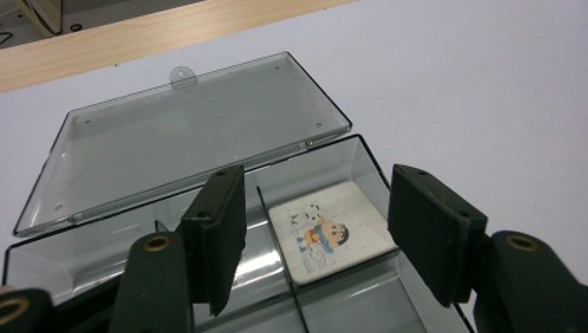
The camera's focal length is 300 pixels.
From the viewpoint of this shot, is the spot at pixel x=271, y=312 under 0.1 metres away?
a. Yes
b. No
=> b
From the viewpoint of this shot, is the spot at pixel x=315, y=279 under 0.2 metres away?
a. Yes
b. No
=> a
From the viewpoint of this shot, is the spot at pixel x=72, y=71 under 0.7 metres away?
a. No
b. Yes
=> b
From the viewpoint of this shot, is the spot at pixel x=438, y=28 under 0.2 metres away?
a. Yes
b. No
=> b
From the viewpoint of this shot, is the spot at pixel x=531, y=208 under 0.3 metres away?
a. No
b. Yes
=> b
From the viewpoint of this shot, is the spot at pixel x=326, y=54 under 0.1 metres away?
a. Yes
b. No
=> b
